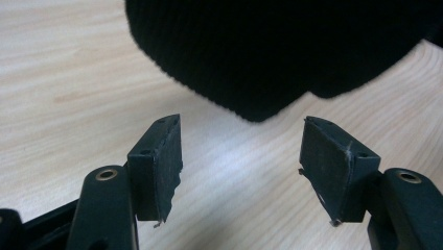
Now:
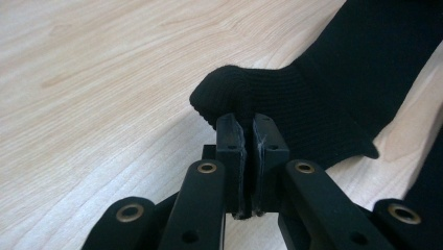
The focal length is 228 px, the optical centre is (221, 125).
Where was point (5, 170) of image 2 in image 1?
out of view
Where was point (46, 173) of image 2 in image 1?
[36, 196]
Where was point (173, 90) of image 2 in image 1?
[195, 123]
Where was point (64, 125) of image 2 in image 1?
[70, 143]
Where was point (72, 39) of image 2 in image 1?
[96, 61]
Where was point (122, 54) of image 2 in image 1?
[145, 82]
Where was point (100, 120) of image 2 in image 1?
[112, 143]
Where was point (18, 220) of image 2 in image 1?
out of view
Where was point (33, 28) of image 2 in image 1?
[59, 47]
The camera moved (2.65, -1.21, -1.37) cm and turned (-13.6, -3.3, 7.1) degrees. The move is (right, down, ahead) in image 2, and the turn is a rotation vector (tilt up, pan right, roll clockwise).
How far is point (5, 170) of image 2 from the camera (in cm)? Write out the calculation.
In image 1: out of view, so can't triangulate
Estimated depth ≈ 15.0 cm
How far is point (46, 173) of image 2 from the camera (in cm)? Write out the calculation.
In image 1: (36, 196)
Lens distortion: small
With the camera's turn undone = (36, 196) rotated by (13.6, 3.3, -7.1) degrees = (72, 157)
Shift in x = 72 - 46 = 26 px
Pixels from centre = 72 - 221 = -149 px
Depth = (focal length · move right - pixels from centre · move ahead) / shift = (228 · 2.65 - (-149) · (-1.37)) / 26 = (604.2 - 204.13) / 26 = 400.07 / 26 = 15.4 cm
